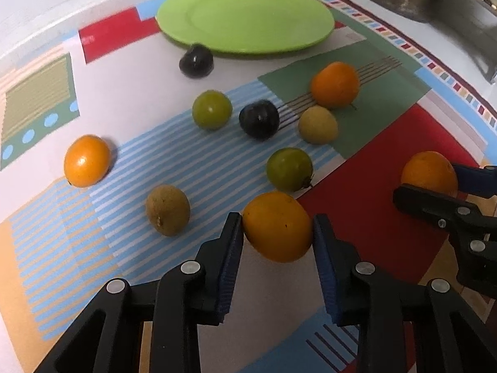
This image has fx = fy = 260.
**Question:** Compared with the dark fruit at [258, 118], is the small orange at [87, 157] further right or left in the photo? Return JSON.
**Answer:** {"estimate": "left"}

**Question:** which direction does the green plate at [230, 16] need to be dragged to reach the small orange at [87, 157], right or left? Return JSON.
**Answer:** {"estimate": "left"}

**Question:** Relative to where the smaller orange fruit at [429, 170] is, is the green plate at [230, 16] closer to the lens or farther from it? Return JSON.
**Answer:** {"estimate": "farther"}

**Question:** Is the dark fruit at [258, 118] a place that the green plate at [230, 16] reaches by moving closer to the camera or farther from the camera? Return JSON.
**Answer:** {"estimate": "closer"}

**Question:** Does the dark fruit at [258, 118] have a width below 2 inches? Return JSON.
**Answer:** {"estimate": true}

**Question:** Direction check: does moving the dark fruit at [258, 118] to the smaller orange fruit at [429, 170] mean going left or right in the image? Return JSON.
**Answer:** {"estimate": "right"}

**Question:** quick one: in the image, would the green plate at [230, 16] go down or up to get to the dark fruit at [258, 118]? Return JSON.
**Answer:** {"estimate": "down"}

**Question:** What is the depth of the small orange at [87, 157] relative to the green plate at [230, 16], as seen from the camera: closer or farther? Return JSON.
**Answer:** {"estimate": "closer"}

